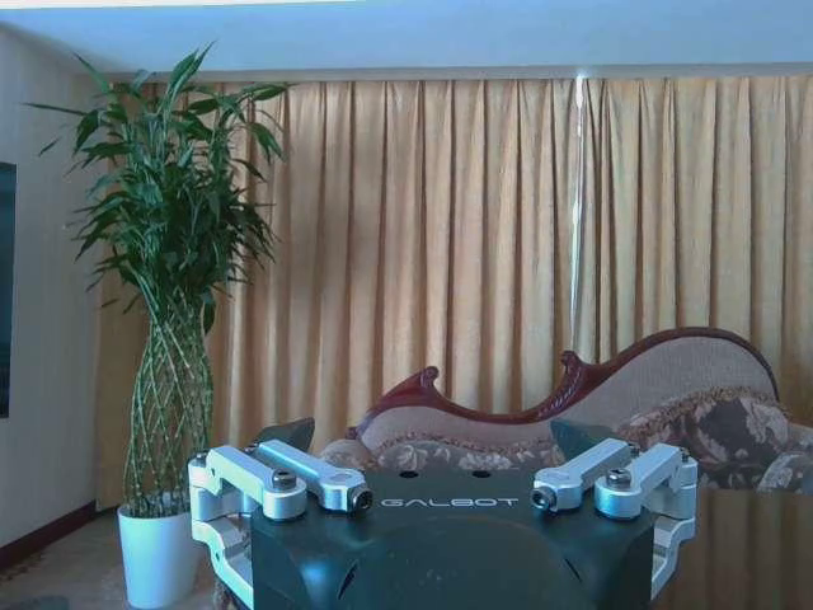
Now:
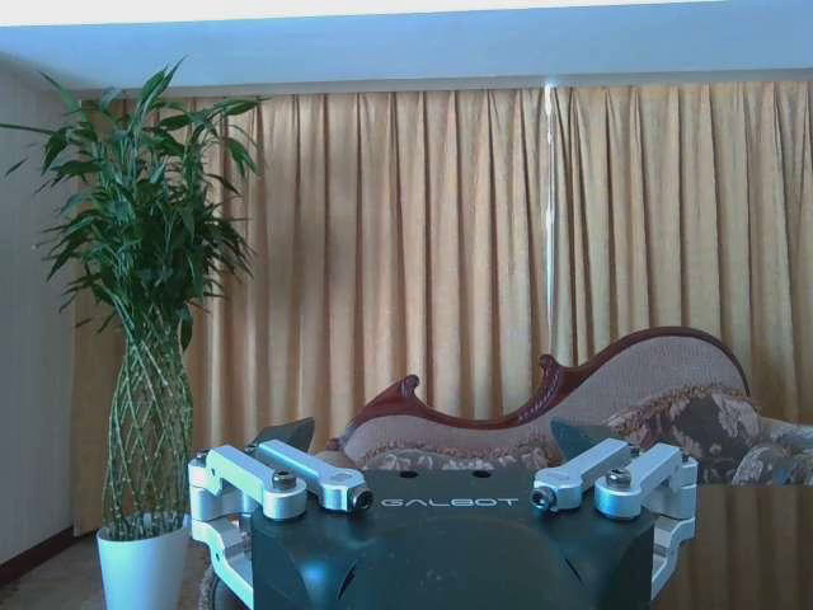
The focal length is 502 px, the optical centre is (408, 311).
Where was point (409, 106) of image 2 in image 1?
[437, 95]
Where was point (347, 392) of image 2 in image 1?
[366, 381]
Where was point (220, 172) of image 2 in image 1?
[246, 157]
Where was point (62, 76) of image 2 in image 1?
[95, 59]
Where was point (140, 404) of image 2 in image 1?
[162, 385]
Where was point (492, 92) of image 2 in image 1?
[522, 82]
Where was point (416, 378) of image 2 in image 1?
[435, 369]
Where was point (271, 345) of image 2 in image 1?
[291, 331]
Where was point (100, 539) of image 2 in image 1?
[121, 515]
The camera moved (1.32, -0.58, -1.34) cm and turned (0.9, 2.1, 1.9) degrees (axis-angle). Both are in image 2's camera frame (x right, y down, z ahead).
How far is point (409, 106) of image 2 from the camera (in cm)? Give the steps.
Same point in image 1: (437, 95)
Lens distortion: small
Without the rotation = (437, 95) rotated by (-0.9, -2.1, -1.9) degrees = (411, 104)
Disparity in x = 411 - 409 = 2 px, too small to triangulate
Depth ≈ 265.3 cm
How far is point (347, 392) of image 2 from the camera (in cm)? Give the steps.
Same point in image 1: (366, 381)
Lens distortion: small
Without the rotation = (366, 381) rotated by (-0.9, -2.1, -1.9) degrees = (350, 391)
Disparity in x = 350 - 347 = 3 px, too small to triangulate
Depth ≈ 261.3 cm
